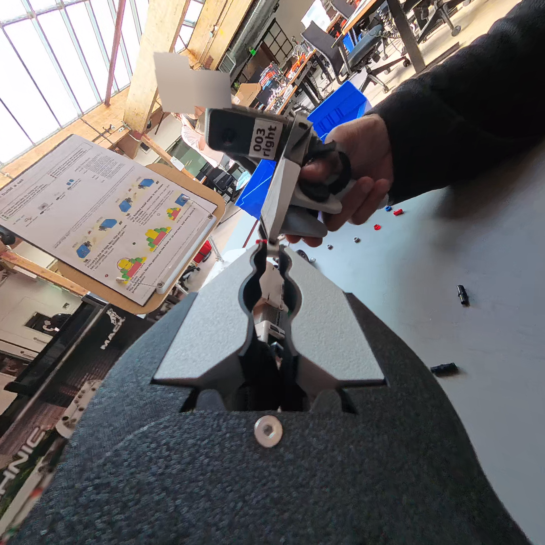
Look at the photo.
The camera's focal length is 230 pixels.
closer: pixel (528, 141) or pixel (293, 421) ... Pixel (293, 421)
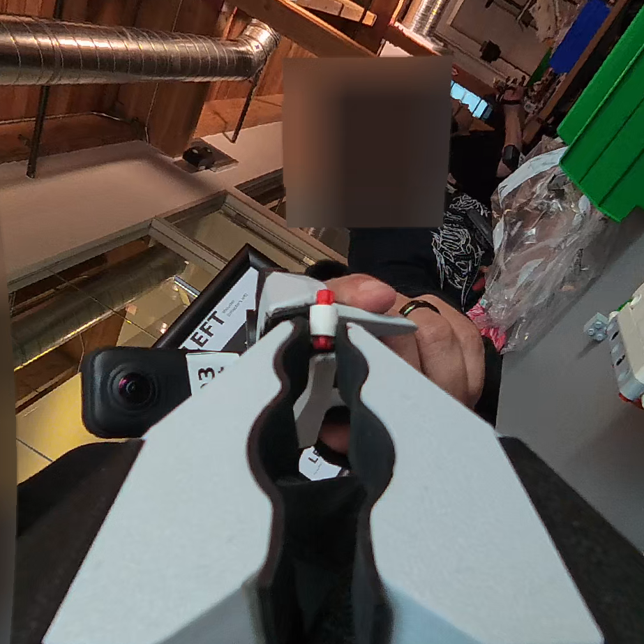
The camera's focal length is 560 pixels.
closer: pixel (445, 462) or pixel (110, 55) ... Pixel (445, 462)
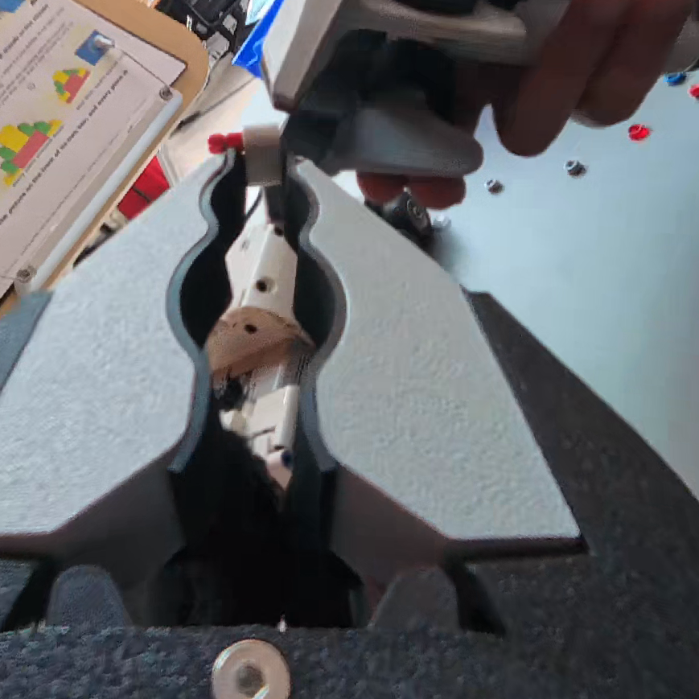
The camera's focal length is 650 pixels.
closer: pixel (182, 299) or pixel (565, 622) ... Pixel (565, 622)
